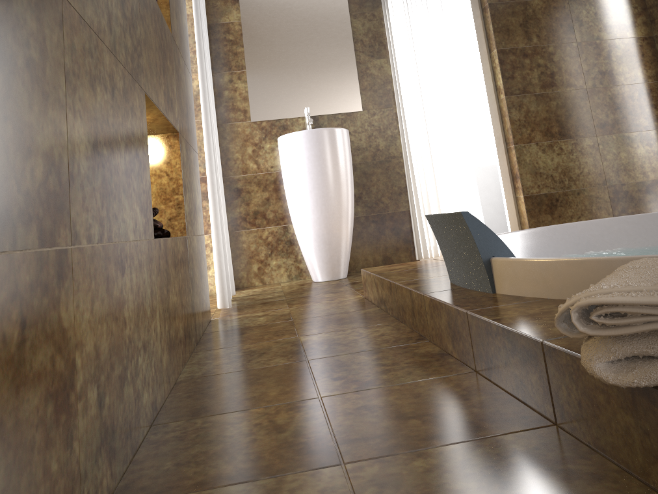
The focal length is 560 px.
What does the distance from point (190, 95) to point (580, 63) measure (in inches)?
119

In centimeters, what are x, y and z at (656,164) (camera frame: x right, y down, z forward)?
(238, -59, 405)

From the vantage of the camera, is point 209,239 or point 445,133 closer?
point 209,239

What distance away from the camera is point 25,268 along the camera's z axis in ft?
2.01

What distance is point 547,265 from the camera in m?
1.28

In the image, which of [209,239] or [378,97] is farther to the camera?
[378,97]

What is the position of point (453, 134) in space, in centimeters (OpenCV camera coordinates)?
(87, -77, 383)

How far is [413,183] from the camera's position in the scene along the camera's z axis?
3789mm

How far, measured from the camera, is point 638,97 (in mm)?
4027

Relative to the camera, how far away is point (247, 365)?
63.1 inches

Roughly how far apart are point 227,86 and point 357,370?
274cm

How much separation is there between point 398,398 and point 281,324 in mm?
1053

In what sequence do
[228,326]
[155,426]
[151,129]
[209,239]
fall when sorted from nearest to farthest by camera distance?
[155,426] → [151,129] → [228,326] → [209,239]

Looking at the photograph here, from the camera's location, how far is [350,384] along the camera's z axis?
1.30 m

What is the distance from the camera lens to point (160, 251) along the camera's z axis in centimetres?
142

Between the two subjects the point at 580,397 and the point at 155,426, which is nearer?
the point at 580,397

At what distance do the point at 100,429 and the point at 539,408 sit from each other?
0.68 metres

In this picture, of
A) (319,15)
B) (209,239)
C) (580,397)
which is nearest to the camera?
(580,397)

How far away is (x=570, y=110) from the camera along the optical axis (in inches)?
156

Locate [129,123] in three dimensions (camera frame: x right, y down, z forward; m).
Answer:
(-0.41, -0.25, 1.14)

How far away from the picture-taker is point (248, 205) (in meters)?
3.72

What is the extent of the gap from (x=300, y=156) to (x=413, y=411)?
2.41 meters

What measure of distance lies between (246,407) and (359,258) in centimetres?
261
